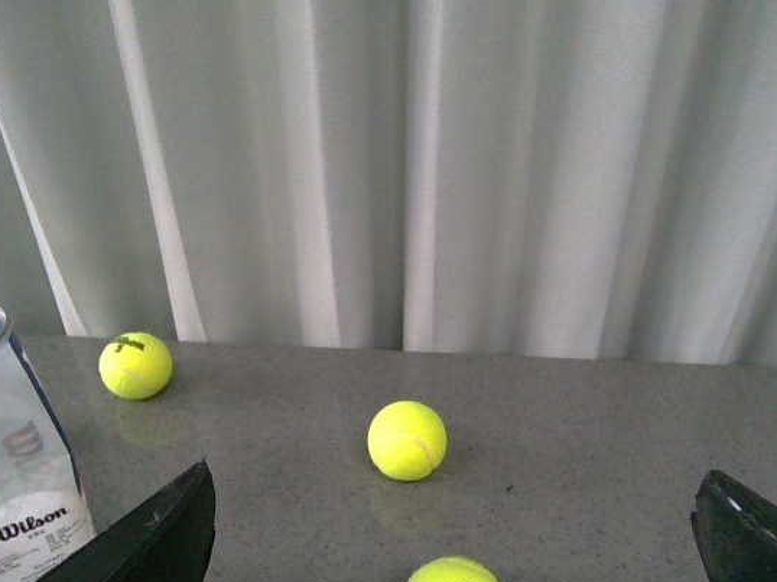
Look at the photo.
### Which direction and how far sideways to align the fingertips with the can seen at 10,498? A rough figure will do.
20 centimetres left, roughly.

### Which direction along the image's vertical axis must the gripper shift to point at the can seen at 10,498?
Shift down, then it points at the can seen at 10,498.

### How far in front of the end effector tip, along its axis, is the can seen at 10,498? A rough figure will do.
13 centimetres forward.

